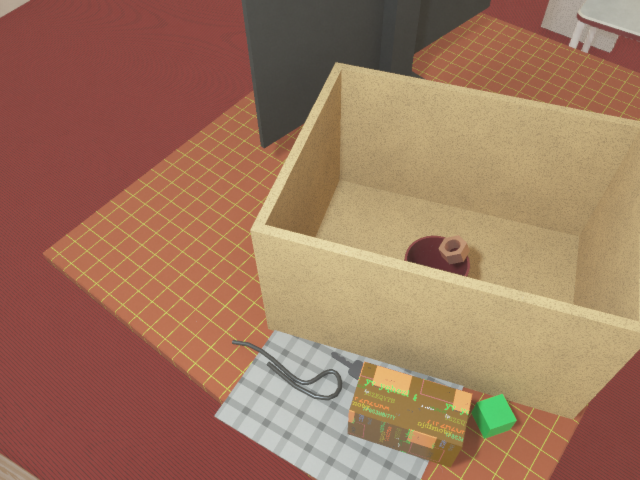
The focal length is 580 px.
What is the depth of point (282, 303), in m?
0.722
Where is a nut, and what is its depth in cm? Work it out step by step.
Location: (451, 245)
Edges: (440, 252), (467, 247)
Size in pixels = √((467 - 440)² + (252 - 247)²) = 27 px
Actual size ≈ 3.5 cm
Depth = focal length × actual size / size in pixels = 580 × 3.5 / 27 = 75.2 cm
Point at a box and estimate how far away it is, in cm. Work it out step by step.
Location: (409, 414)
Edges: (353, 398), (464, 431)
Size in pixels = √((464 - 353)² + (431 - 398)²) = 116 px
Actual size ≈ 12.3 cm
Depth = focal length × actual size / size in pixels = 580 × 12.3 / 116 = 61.5 cm
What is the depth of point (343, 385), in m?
0.741
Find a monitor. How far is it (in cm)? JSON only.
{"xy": [329, 36], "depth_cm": 82.7}
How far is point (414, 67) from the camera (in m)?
1.127
